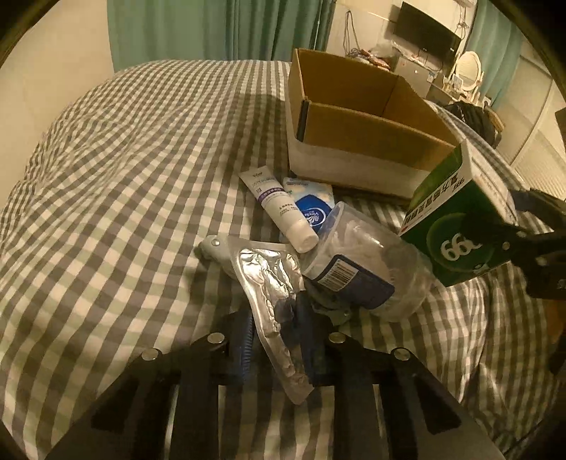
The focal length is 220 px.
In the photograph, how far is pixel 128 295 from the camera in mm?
112

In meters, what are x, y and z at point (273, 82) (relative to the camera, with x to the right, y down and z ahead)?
(-0.004, -0.323, 0.354)

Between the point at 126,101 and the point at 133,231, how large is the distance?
0.33 metres

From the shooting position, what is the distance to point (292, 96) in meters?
0.21

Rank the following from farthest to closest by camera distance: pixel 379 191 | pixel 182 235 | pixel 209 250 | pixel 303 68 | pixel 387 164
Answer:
pixel 303 68
pixel 379 191
pixel 387 164
pixel 182 235
pixel 209 250

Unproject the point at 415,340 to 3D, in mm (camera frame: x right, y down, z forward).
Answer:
(116, 80, 140)

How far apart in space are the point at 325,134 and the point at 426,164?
0.11m

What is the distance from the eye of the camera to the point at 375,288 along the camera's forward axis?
13.2 cm

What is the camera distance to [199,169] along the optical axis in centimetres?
21.0

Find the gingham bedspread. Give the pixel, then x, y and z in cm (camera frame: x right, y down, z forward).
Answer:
(123, 184), at (-13.6, -5.3, 15.7)

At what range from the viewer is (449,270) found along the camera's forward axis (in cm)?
13.1

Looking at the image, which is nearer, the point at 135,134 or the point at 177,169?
the point at 177,169

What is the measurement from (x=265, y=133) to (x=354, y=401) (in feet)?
0.98

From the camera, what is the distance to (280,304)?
11.7 cm

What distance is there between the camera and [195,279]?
0.473 feet

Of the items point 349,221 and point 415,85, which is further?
point 415,85

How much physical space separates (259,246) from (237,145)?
0.16m

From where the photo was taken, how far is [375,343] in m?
0.14

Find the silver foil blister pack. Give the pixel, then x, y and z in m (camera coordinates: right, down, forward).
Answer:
(272, 282), at (-0.002, 0.022, 0.122)

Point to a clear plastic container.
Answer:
(367, 268)
